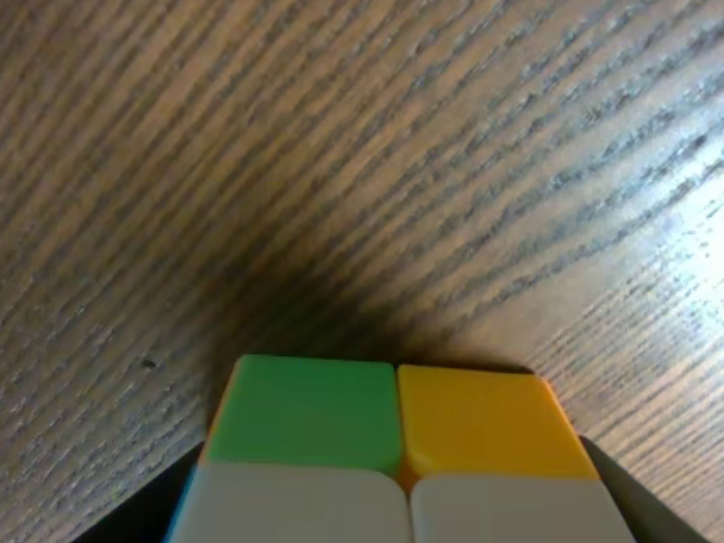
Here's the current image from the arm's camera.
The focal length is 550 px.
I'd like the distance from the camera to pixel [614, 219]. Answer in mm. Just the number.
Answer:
81
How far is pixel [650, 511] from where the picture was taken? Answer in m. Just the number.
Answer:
0.067
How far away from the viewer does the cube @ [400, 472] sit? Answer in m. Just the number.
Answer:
0.069
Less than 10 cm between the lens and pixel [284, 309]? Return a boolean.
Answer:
True
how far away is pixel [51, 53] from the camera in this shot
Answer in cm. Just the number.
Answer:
7.3
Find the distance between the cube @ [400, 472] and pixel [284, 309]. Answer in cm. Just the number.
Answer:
3.1
